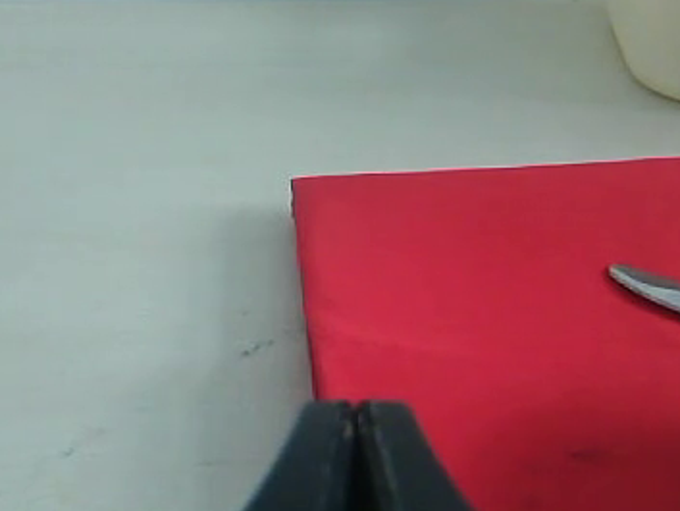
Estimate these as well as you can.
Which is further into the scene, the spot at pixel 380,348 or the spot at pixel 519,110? The spot at pixel 519,110.
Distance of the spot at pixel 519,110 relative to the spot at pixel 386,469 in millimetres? 442 mm.
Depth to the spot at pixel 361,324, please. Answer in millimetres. 365 mm.
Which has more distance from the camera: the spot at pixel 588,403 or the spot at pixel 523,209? The spot at pixel 523,209.
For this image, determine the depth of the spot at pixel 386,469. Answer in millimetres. 97 mm.
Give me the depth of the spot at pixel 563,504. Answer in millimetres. 303 mm.
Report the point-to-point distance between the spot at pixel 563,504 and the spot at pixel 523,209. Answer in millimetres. 153 mm.
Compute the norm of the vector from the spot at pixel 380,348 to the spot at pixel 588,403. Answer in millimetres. 77 mm.
